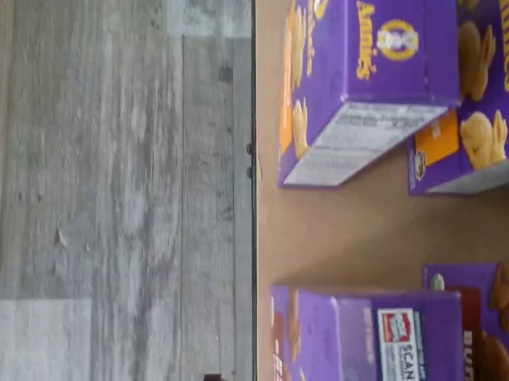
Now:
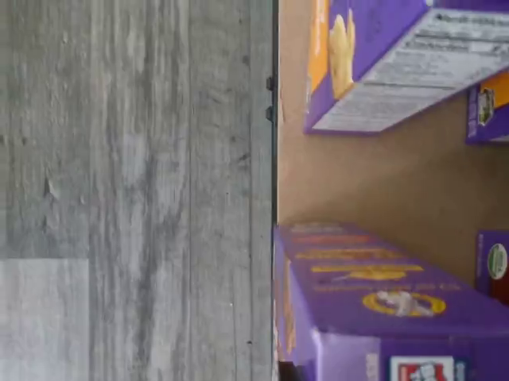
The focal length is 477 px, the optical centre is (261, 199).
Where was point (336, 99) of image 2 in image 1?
[298, 159]
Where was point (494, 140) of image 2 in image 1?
[428, 191]
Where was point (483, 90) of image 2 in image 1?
[418, 152]
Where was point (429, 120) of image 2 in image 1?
[376, 177]
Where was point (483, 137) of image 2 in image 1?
[421, 189]
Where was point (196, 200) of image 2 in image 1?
[187, 246]
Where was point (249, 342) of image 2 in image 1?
[233, 372]
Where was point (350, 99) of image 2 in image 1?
[308, 159]
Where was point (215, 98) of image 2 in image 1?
[203, 160]
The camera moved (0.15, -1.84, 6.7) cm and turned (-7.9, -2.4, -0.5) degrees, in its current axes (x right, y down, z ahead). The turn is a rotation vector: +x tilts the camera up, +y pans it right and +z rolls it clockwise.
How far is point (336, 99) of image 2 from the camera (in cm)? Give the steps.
In image 1: (298, 159)
Lens distortion: small
With the camera's turn undone = (298, 159) rotated by (7.9, 2.4, 0.5) degrees = (320, 92)
Parallax in x = 320 − 336 = -16 px
Pixels from centre = 320 − 261 = 59 px
Depth = (focal length × move right − pixels from centre × move ahead) / parallax = (477 × 0.15 − 59 × 6.7) / (-16) = (71.55 − 395.3) / (-16) = -323.75 / (-16) = 20.2 cm
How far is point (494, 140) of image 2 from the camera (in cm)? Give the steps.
In image 1: (428, 191)
Lens distortion: small
With the camera's turn undone = (428, 191) rotated by (7.9, 2.4, 0.5) degrees = (453, 126)
Parallax in x = 453 − 494 = -41 px
Pixels from centre = 453 − 261 = 192 px
Depth = (focal length × move right − pixels from centre × move ahead) / parallax = (477 × 0.15 − 192 × 6.7) / (-41) = (71.55 − 1286.4) / (-41) = -1214.85 / (-41) = 29.6 cm
